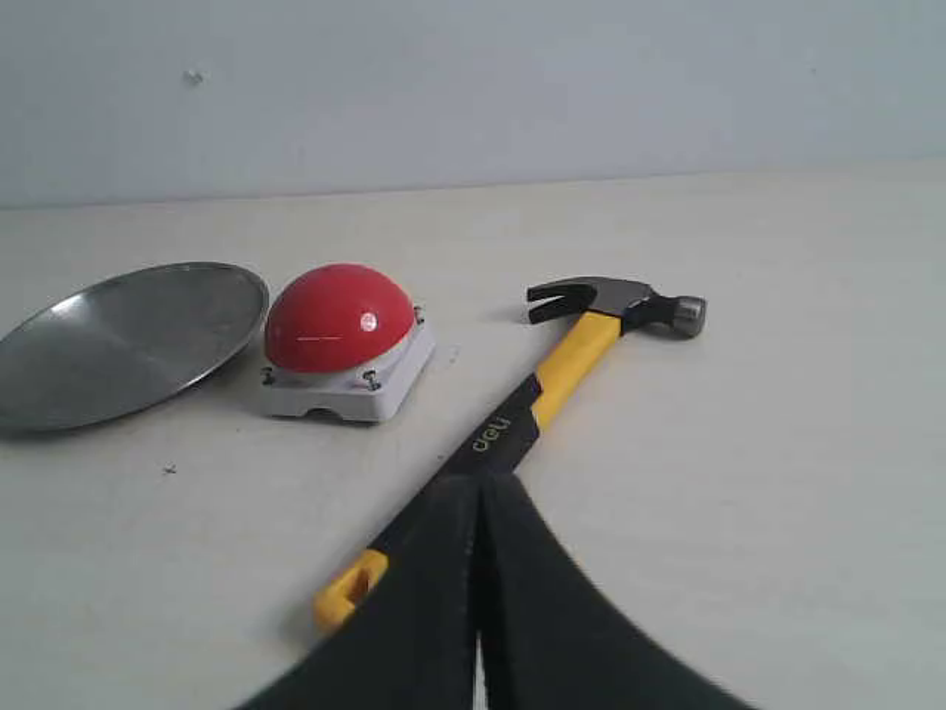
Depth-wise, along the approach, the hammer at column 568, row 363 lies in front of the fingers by 28.1 centimeters.
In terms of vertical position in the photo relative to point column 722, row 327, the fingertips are further down.
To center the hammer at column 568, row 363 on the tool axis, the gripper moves 5.9 centimeters to the right and 9.4 centimeters down.
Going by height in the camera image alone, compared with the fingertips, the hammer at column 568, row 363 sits higher.
